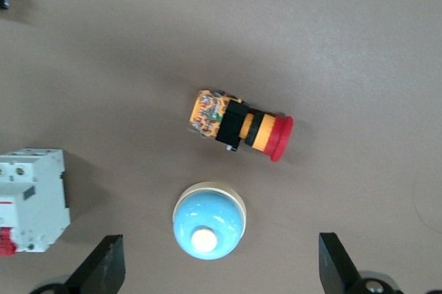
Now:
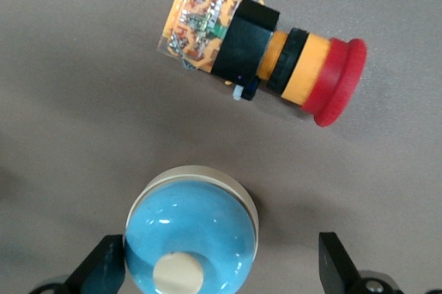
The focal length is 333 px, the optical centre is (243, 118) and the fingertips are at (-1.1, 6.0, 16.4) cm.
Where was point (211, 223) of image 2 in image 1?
[219, 213]
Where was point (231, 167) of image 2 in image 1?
[229, 182]
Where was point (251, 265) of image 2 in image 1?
[242, 234]
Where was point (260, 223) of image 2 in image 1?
[247, 211]
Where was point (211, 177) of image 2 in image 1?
[218, 188]
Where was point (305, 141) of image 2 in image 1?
[267, 167]
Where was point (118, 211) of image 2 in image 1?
[168, 208]
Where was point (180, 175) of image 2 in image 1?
[201, 188]
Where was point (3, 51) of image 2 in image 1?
[101, 127]
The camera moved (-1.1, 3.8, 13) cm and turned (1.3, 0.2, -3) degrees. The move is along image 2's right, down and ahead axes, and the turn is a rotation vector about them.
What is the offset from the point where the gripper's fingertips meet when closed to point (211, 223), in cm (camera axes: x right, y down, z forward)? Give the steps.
Same point in image 1: (219, 213)
Lens distortion: small
Corrected for the turn = (219, 213) rotated by (-1.3, -0.2, 3) degrees = (212, 220)
Disparity in y = 220 - 223 = -3 px, too small to triangulate
Depth ≈ 13.5 cm
Right of the camera = (x - centre x) · depth / focal length = (211 - 243) · 13.5 / 333 = -1.3 cm
Down from the camera = (y - centre y) · depth / focal length = (223 - 118) · 13.5 / 333 = 4.3 cm
Offset = (right, down, depth) - fingertips = (-1.3, 4.3, 13.5) - (-1.1, 6.0, 16.4) = (-0.2, -1.7, -2.9) cm
Between the fingers? no
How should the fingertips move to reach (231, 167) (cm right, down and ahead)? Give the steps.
Same point in image 1: (229, 182)
Lens distortion: small
Corrected for the turn = (229, 182) rotated by (-1.3, -0.2, 3) degrees = (224, 189)
Disparity in y = 189 - 167 = 22 px
Pixels from centre = 189 - 118 = 71 px
Depth = (focal length · move down - pixels from centre · move ahead) / disparity = (333 · 3.8 - 71 · 13) / 22 = (1265.4 - 923) / 22 = 342.4 / 22 = 15.6 cm
Right of the camera = (x - centre x) · depth / focal length = (231 - 243) · 15.6 / 333 = -0.6 cm
Down from the camera = (y - centre y) · depth / focal length = (167 - 118) · 15.6 / 333 = 2.3 cm
Offset = (right, down, depth) - fingertips = (-0.6, 2.3, 15.6) - (-1.1, 6.0, 16.4) = (0.5, -3.7, -0.8) cm
Between the fingers? no
